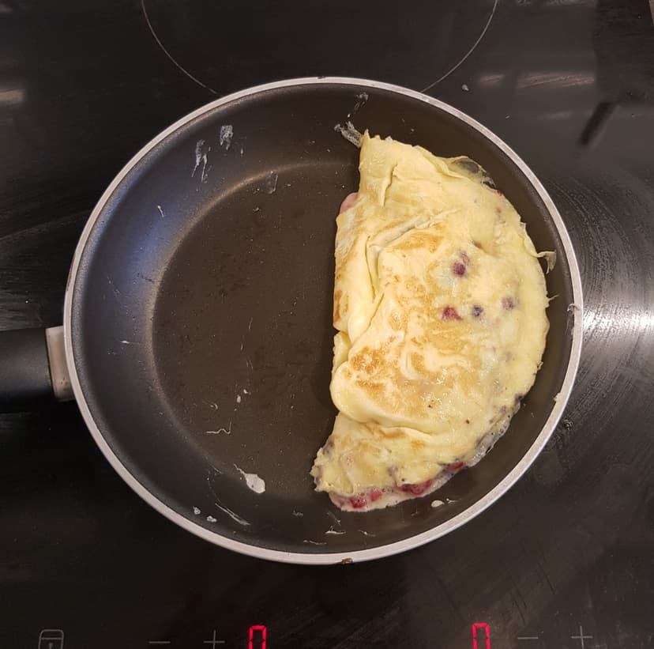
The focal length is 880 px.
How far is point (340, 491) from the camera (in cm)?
48.2
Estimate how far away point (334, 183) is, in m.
0.556
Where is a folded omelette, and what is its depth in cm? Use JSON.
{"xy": [425, 326], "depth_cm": 48.9}
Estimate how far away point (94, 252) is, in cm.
49.1
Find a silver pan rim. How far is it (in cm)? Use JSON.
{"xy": [411, 539], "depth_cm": 44.2}
